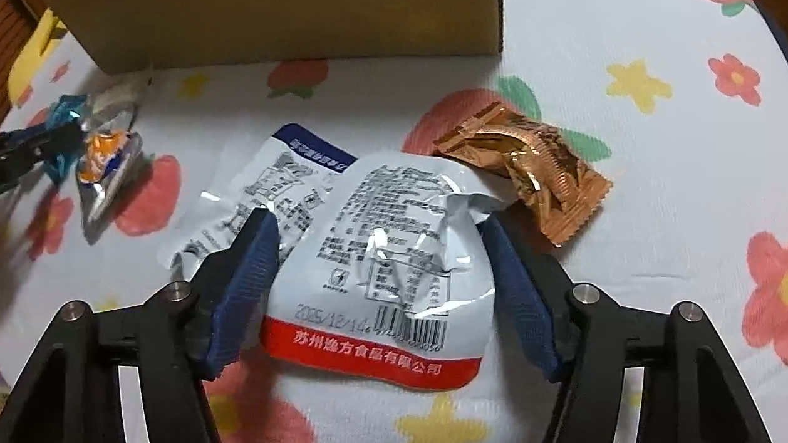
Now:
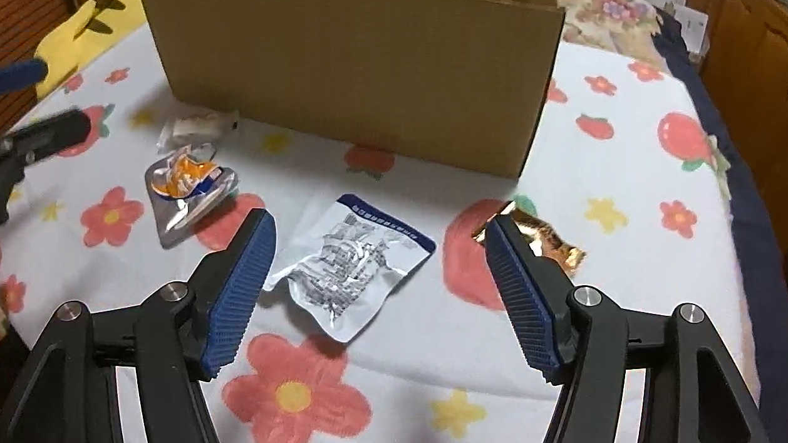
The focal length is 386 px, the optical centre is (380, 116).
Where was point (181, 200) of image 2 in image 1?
[97, 183]
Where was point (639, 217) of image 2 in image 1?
[684, 82]
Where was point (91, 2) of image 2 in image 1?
[48, 13]
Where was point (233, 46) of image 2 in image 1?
out of view
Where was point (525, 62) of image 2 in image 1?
out of view
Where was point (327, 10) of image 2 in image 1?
out of view
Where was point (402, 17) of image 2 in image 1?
out of view
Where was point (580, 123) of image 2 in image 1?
out of view
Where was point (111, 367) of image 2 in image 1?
on the gripper
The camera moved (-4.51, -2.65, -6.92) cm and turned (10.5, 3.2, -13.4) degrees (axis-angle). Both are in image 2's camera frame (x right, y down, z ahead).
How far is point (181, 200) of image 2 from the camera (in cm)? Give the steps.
Same point in image 1: (97, 183)
Lens distortion: too large to triangulate
Depth by eye ≈ 22.5 cm
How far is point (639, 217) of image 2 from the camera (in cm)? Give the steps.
Same point in image 1: (684, 82)
Lens distortion: too large to triangulate
Depth by eye ≈ 21.3 cm
